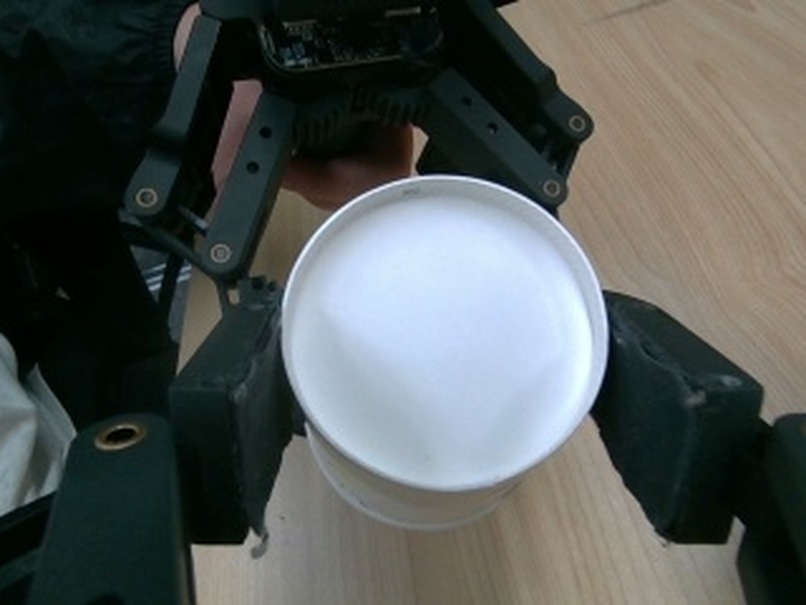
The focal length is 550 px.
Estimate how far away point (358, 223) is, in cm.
8.8
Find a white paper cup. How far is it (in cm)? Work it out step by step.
Location: (444, 326)
Opposite edges: (325, 223), (543, 460)
Apparent size = sqrt((543 - 325)**2 + (460 - 223)**2) = 322 px
True size ~ 4.8 cm
Depth = focal length * true size / apparent size = 550 * 4.8 / 322 = 8.2 cm
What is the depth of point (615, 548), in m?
0.193
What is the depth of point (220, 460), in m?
0.068
